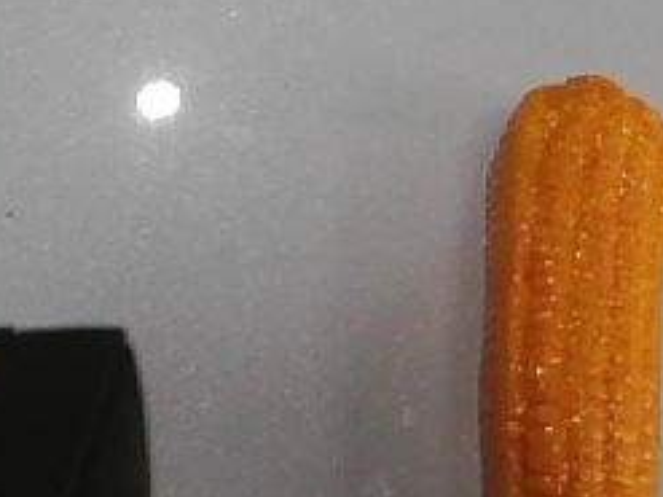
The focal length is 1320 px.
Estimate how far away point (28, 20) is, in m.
0.389
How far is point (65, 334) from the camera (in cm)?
10.3
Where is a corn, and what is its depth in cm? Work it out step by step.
Pixel: (581, 186)
Endpoints: (483, 366), (657, 374)
Size in pixels = √((657 - 483)² + (374 - 366)²) = 174 px
Physical size ≈ 3.9 cm
Depth = focal length · physical size / size in pixels = 1320 · 3.9 / 174 = 29.6 cm
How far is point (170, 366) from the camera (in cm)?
33.2
